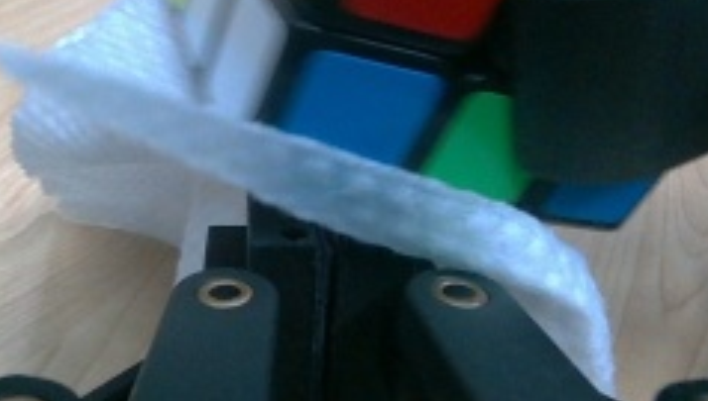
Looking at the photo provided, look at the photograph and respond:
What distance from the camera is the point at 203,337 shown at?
77 mm

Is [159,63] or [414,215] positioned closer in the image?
[414,215]

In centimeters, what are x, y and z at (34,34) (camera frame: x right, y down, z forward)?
(-13.0, -6.8, 24.3)

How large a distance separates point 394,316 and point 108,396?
1.63 inches

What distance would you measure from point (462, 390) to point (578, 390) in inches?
0.47

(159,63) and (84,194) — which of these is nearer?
(159,63)

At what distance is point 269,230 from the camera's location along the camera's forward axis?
98 mm

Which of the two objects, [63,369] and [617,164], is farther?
[63,369]

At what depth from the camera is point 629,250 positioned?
0.793 ft

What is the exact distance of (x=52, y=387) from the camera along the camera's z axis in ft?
0.23

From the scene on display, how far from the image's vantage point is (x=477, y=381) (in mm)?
74

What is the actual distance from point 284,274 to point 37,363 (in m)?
0.10

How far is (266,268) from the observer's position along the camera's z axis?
9.5cm

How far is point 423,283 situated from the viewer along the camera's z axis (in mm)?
92

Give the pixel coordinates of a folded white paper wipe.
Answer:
(239, 132)

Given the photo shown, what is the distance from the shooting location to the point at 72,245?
182 millimetres

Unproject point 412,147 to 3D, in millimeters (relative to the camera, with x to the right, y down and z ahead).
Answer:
(6, -6, 76)

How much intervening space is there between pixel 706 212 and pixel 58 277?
0.23 meters
